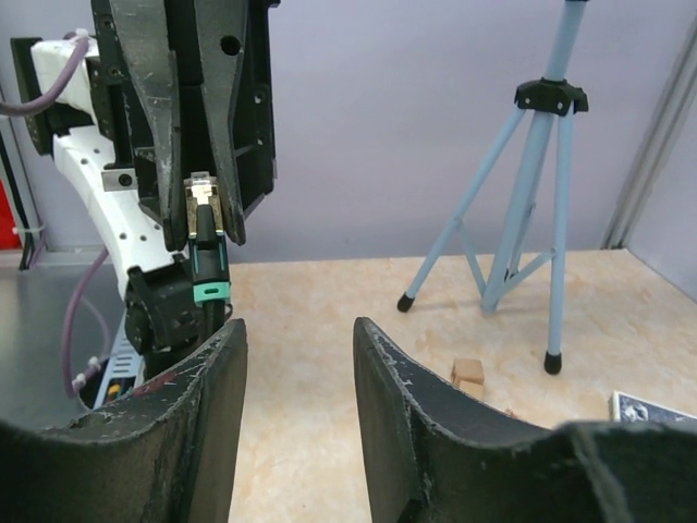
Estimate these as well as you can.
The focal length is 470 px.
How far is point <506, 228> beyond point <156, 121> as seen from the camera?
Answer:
44.9 cm
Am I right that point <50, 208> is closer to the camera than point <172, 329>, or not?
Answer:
no
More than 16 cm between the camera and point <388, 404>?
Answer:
no
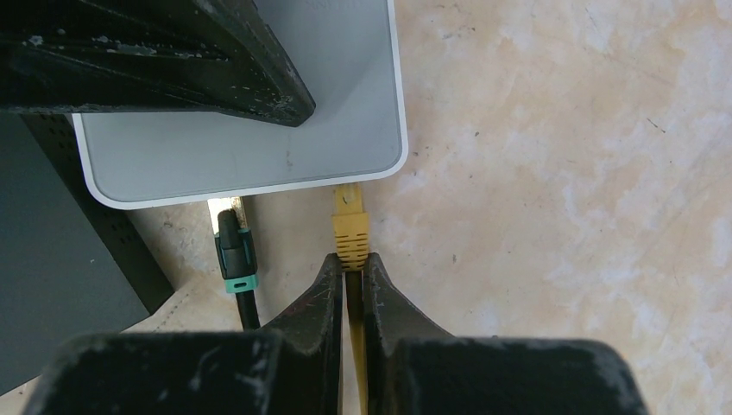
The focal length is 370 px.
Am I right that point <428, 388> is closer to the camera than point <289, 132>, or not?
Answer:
yes
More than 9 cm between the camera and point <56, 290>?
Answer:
yes
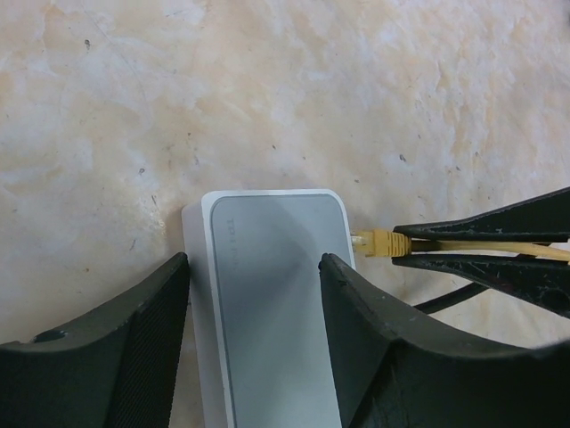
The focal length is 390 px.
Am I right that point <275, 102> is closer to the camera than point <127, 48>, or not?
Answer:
no
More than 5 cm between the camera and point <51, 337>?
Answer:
yes
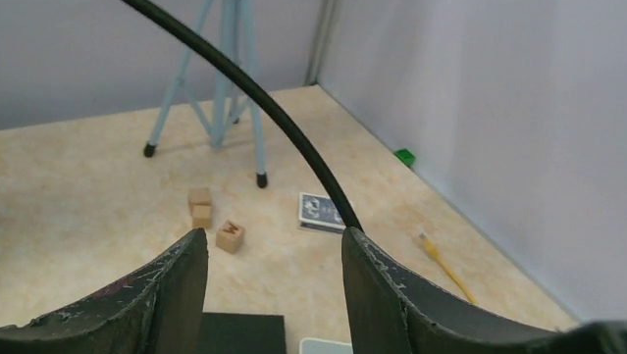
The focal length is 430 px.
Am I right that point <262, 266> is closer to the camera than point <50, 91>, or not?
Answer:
yes
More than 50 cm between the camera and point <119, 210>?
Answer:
yes
